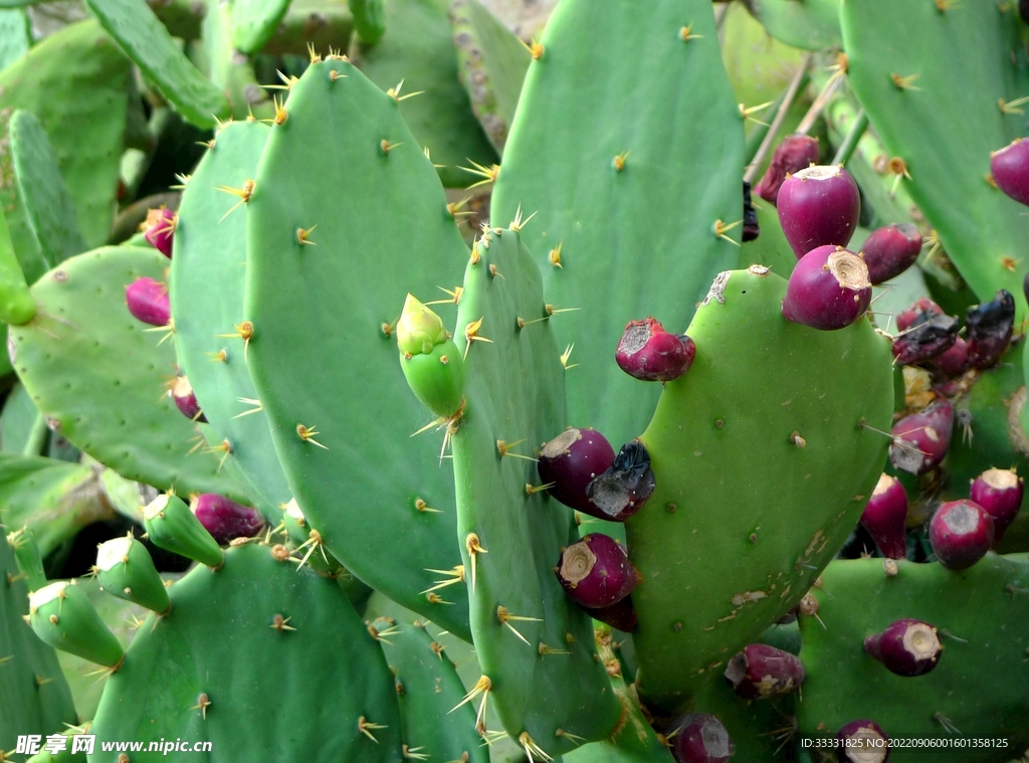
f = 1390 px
which is larger the green cactus pad seen at column 348, row 334 or the prickly pear fruit seen at column 430, row 358
Answer in a sentence. Answer: Looking at the green cactus pad seen at column 348, row 334 and the prickly pear fruit seen at column 430, row 358, the one that is larger in reality is the green cactus pad.
The prickly pear cactus seen at column 751, row 475: how wide? I need it in inches. Answer in a sentence. Answer: Edge to edge, the prickly pear cactus seen at column 751, row 475 spans 4.3 inches.
Give your best guess for how wide the prickly pear fruit seen at column 430, row 358 is. I need it in inches. Answer in a sentence. Answer: The true width of the prickly pear fruit seen at column 430, row 358 is 0.9 inches.
the purple prickly pear fruit seen at column 818, row 208 how wide
I need it in inches. Answer in a sentence. Answer: The physical width of the purple prickly pear fruit seen at column 818, row 208 comes out to 1.6 inches.
